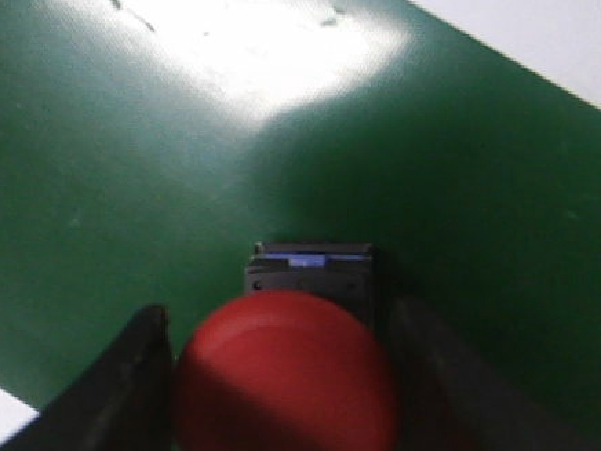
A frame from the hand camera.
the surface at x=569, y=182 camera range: 7.1 in
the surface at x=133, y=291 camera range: 7.4 in
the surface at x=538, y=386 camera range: 7.3 in
